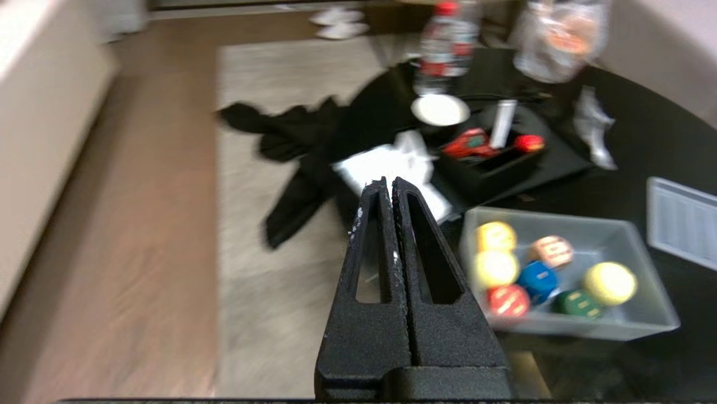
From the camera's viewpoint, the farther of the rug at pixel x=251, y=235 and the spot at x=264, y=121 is the spot at x=264, y=121.
